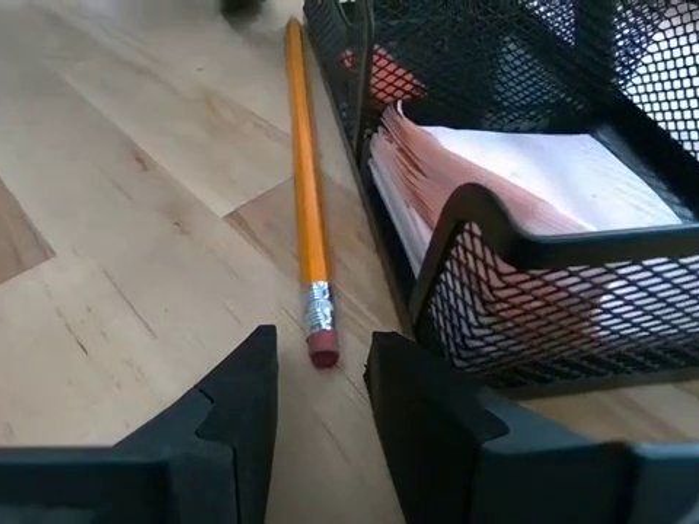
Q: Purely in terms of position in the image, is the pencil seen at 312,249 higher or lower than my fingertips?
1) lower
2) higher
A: 2)
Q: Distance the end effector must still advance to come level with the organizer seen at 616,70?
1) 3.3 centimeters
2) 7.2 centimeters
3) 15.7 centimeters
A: 2)
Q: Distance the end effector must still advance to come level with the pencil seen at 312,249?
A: 1.1 centimeters.
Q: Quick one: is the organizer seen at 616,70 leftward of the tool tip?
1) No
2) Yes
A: 1)
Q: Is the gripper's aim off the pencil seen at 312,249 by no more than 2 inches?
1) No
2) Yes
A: 2)
